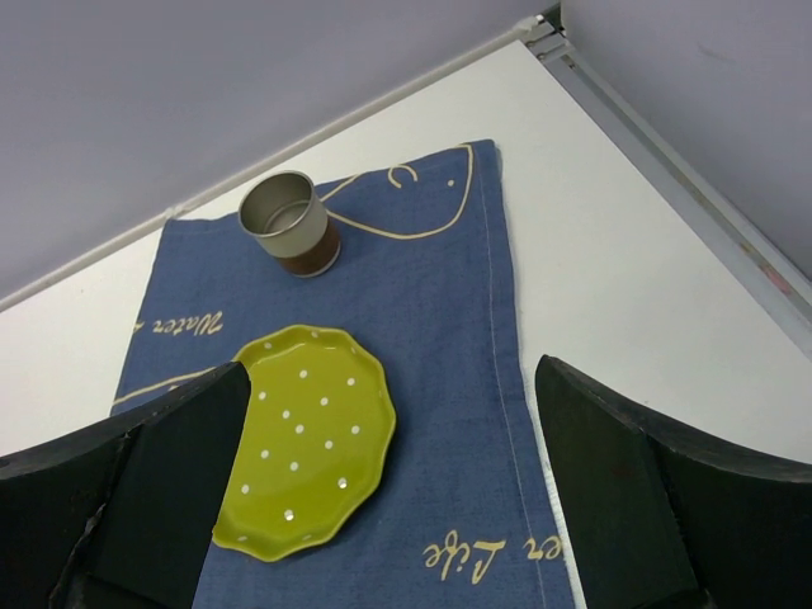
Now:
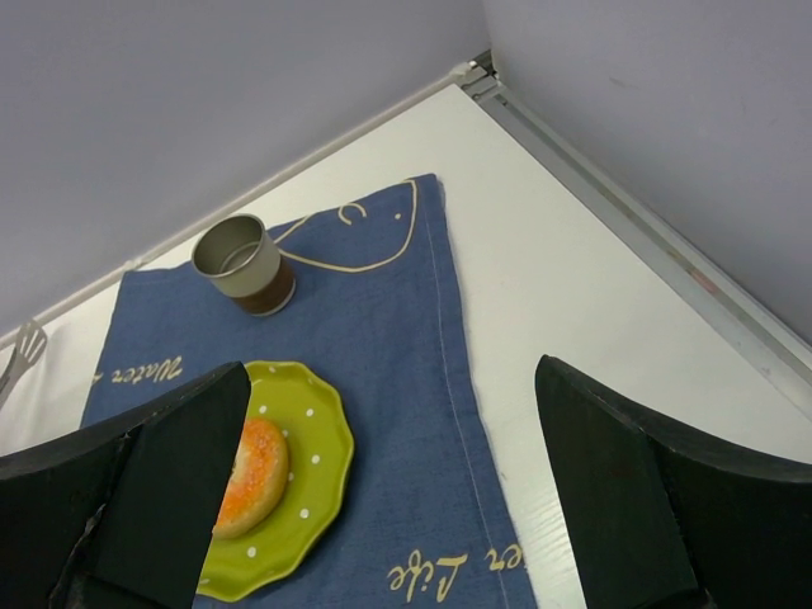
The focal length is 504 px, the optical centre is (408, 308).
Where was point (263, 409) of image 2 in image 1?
[303, 373]
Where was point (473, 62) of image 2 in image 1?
[540, 17]
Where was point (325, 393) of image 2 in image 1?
[368, 364]
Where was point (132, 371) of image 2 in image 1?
[173, 322]
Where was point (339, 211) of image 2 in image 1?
[389, 172]
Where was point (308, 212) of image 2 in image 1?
[357, 171]
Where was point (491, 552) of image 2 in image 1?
[530, 541]
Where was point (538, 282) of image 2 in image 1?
[597, 266]
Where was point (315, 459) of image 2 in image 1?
[355, 430]
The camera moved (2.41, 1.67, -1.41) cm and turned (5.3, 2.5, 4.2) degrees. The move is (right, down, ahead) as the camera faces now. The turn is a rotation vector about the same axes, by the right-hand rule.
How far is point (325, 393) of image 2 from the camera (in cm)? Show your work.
Match in image 1: (368, 364)
Lens distortion: small
With the camera's turn undone = (368, 364) rotated by (-5.3, -2.5, -4.2) degrees = (351, 416)
Parallax in x = 351 − 325 = 26 px
Pixels from centre = 351 − 408 = -57 px
Depth = (focal length × move right − pixels from centre × move ahead) ÷ parallax = (504 × 2.41 − (-57) × (-1.41)) ÷ 26 = (1214.64 − 80.37) ÷ 26 = 1134.27 ÷ 26 = 43.6 cm
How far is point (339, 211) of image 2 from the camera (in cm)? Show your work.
Match in image 1: (389, 172)
Lens distortion: small
With the camera's turn undone = (389, 172) rotated by (-5.3, -2.5, -4.2) degrees = (359, 223)
Parallax in x = 359 − 339 = 20 px
Pixels from centre = 359 − 408 = -49 px
Depth = (focal length × move right − pixels from centre × move ahead) ÷ parallax = (504 × 2.41 − (-49) × (-1.41)) ÷ 20 = (1214.64 − 69.09) ÷ 20 = 1145.55 ÷ 20 = 57.3 cm
